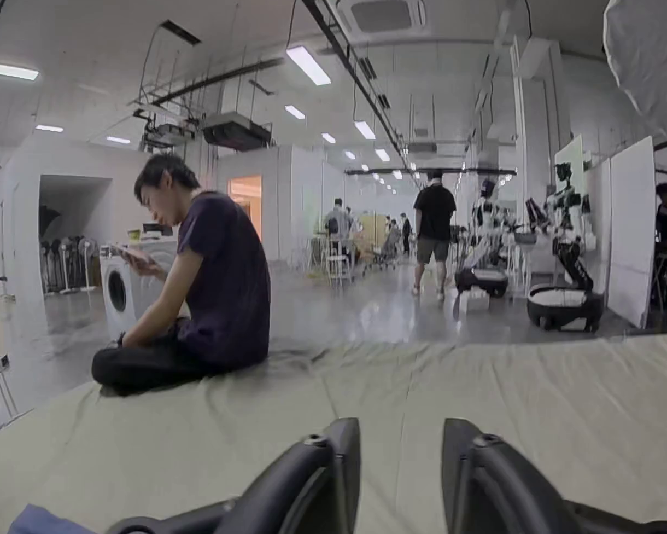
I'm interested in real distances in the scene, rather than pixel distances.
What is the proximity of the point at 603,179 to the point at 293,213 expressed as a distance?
611.7 centimetres

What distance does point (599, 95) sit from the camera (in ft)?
14.59

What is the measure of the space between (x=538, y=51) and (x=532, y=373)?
14.757ft

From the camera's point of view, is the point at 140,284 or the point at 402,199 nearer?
the point at 140,284

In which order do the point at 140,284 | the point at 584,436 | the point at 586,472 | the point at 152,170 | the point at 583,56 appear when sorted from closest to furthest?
the point at 586,472 → the point at 584,436 → the point at 152,170 → the point at 140,284 → the point at 583,56

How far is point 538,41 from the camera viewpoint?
275.1 centimetres

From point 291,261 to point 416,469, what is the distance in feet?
22.98

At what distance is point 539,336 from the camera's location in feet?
7.13

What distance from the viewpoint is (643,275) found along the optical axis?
5.758ft

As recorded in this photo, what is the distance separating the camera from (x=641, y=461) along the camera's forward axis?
10.06 inches

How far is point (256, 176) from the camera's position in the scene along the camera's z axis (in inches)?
294.89

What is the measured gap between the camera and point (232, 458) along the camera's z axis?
452 millimetres

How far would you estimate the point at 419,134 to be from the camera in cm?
740.6

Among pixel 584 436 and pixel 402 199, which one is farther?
pixel 402 199

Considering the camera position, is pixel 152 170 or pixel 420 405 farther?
pixel 152 170

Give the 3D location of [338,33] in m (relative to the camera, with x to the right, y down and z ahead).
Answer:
(-0.122, -3.556, 3.944)

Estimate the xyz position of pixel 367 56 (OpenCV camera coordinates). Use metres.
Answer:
(0.517, -4.737, 6.018)

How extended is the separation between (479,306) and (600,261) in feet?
5.31

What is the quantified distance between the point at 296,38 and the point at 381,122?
10.156 feet

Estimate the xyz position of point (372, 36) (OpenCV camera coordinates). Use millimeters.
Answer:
(313, -2805, 3139)

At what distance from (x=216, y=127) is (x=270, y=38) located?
2332 millimetres

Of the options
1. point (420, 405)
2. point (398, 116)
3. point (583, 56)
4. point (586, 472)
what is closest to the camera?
point (586, 472)

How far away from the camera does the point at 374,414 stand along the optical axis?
0.58m
